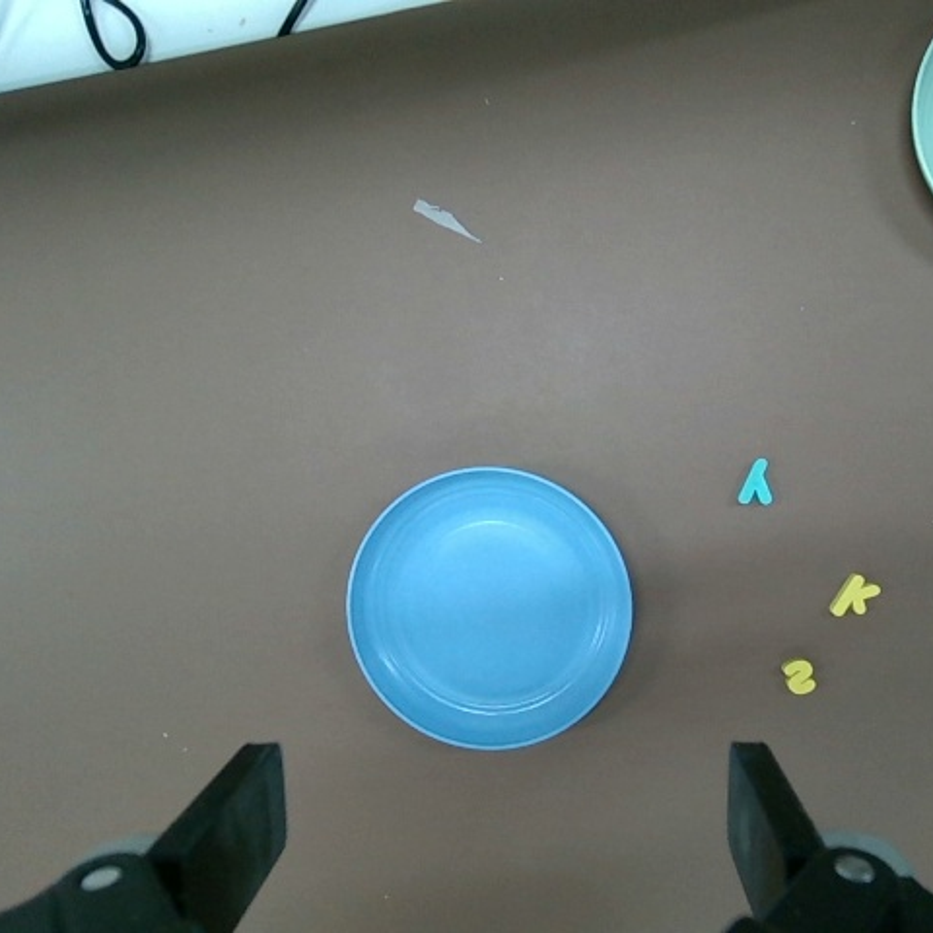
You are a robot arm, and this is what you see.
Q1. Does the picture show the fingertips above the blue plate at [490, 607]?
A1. no

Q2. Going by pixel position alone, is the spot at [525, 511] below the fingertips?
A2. no

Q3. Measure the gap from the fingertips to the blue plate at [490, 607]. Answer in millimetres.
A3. 378 millimetres

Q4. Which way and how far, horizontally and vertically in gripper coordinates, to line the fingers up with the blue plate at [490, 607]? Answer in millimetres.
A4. 37 millimetres left, 65 millimetres down

